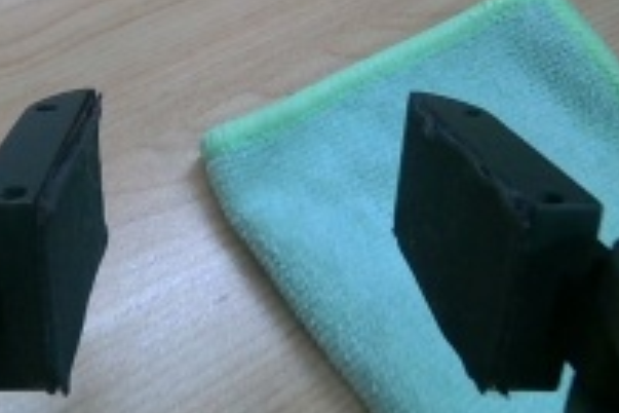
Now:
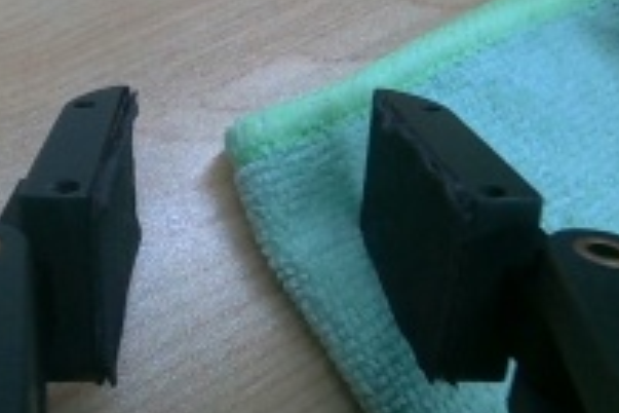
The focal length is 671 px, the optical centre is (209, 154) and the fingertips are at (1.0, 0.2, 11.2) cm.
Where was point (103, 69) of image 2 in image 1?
[118, 105]
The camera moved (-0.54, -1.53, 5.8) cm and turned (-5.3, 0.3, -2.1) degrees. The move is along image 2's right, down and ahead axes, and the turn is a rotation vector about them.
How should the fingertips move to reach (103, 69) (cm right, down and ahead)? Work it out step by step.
In image 1: (118, 105)
Lens distortion: small
Without the rotation = (118, 105) rotated by (5.3, -0.3, 2.1) degrees = (116, 39)
Shift in y = 39 - 69 = -30 px
Pixels from centre = 39 - 154 = -115 px
Depth = (focal length * move down - pixels from centre * move ahead) / shift = (671 * (-1.53) - (-115) * 5.8) / (-30) = (-1026.63 - (-667)) / (-30) = -359.63 / (-30) = 12.0 cm
Right of the camera = (x - centre x) * depth / focal length = (103 - 209) * 12.0 / 671 = -1.9 cm
Down from the camera = (y - centre y) * depth / focal length = (69 - 154) * 12.0 / 671 = -1.5 cm
From the fingertips = (right, down, depth) - fingertips = (-1.9, -1.5, 12.0) - (1.0, 0.2, 11.2) = (-2.9, -1.7, 0.8) cm
Would the fingertips close on that exact spot? maybe
